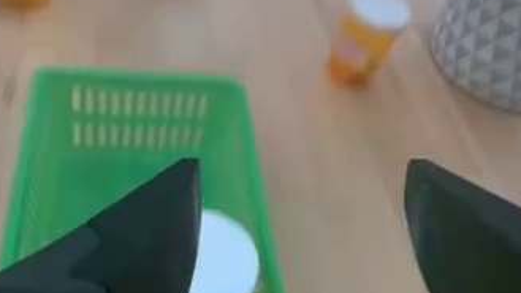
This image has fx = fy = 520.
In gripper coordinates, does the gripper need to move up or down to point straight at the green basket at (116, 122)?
down

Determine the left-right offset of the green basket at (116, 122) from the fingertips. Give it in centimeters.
9.0 centimeters to the left

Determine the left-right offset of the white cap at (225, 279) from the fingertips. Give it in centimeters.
2.2 centimeters to the left

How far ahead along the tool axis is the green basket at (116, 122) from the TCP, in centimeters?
approximately 17.9 centimeters

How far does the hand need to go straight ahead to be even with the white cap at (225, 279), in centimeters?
approximately 7.2 centimeters

